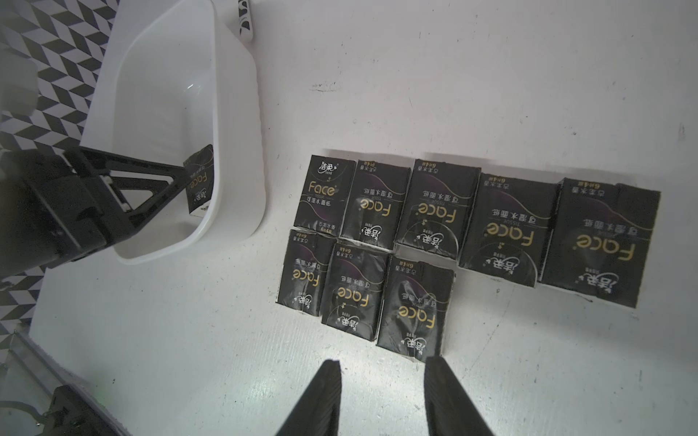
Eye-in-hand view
Which side would I find the pocket tissues on relative to my fingers, left or right? Right
Quick sanity check: is the storage box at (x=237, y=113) closer than 60 cm to the end effector tips? Yes or no? Yes
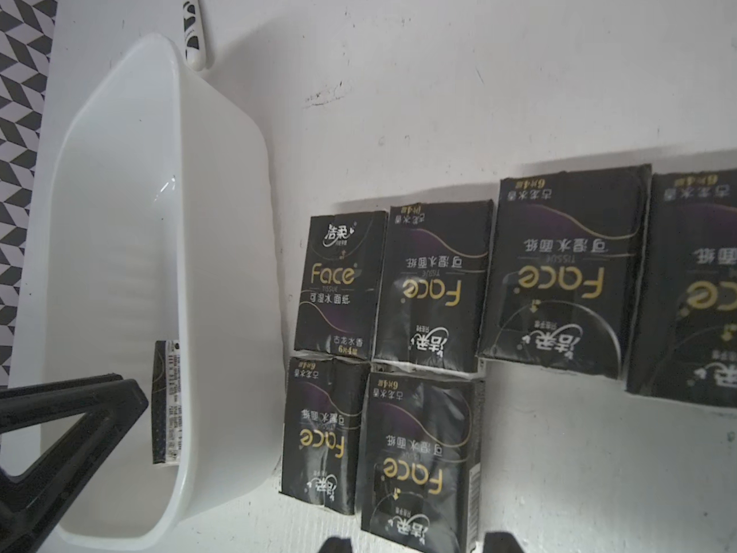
Which side would I find the pocket tissues on relative to my fingers, left or right? Left
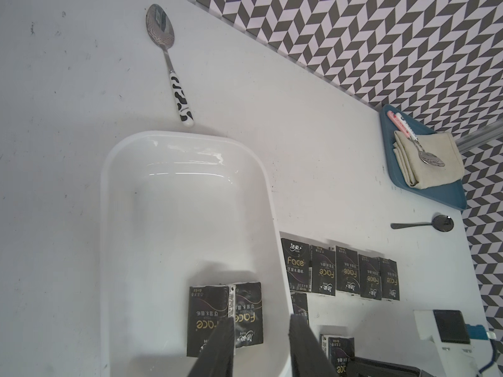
Which side would I find the white storage box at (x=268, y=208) on relative to my fingers, left or right? Right
